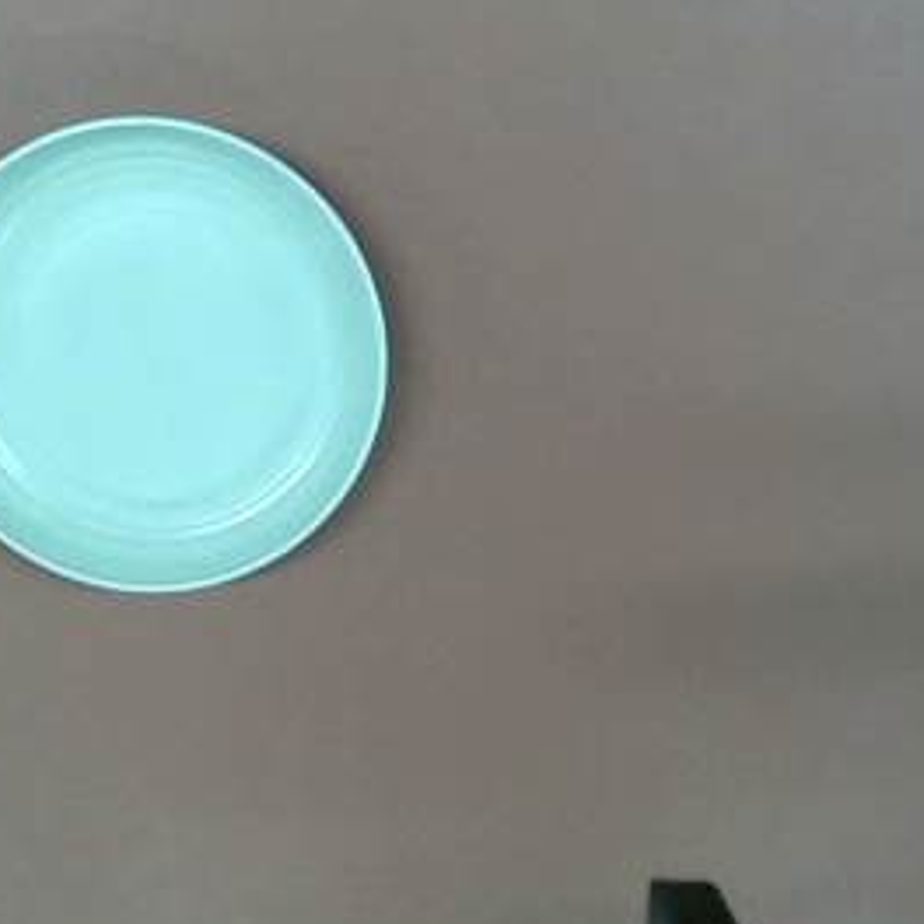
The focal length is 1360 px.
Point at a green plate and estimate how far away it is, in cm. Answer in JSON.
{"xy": [148, 355], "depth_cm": 57.7}
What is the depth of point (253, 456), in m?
0.586
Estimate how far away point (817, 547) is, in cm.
60.0
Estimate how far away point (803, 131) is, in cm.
56.1
